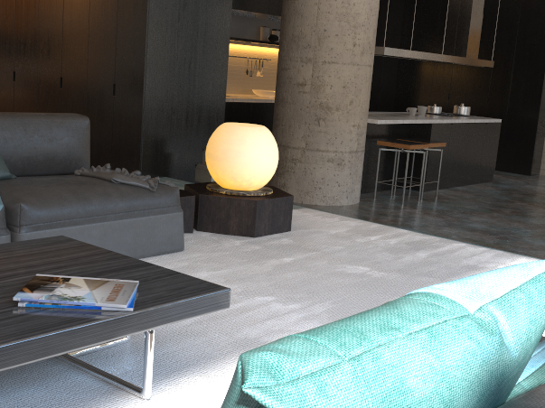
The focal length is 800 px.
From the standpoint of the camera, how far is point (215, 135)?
195 inches

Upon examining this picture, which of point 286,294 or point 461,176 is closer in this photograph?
point 286,294

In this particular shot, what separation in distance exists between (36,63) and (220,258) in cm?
408

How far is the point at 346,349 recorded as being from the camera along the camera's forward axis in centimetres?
83

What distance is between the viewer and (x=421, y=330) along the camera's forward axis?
2.92ft

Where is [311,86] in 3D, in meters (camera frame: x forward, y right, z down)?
(8.64, 0.42, -1.27)

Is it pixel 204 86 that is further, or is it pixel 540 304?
pixel 204 86

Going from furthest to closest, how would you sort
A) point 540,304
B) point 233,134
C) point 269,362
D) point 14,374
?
point 233,134, point 14,374, point 540,304, point 269,362

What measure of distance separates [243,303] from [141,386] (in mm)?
1017

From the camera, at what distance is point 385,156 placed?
10170mm

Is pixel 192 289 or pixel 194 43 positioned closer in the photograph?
pixel 192 289

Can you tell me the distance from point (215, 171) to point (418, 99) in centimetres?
1010

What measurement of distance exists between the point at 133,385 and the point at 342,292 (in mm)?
1540

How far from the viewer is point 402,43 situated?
1456 cm

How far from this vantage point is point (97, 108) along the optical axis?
7008 mm

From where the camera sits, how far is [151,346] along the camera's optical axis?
7.92 feet

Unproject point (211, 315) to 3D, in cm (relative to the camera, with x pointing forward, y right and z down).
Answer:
(332, -25, 46)

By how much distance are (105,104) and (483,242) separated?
3698 mm

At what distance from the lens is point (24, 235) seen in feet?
11.7

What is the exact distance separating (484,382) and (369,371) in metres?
0.18

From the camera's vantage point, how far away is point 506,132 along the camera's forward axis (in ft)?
44.1

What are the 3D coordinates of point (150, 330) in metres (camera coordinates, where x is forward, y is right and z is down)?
(2.41, -0.37, 0.38)

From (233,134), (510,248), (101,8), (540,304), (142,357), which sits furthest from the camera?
(510,248)
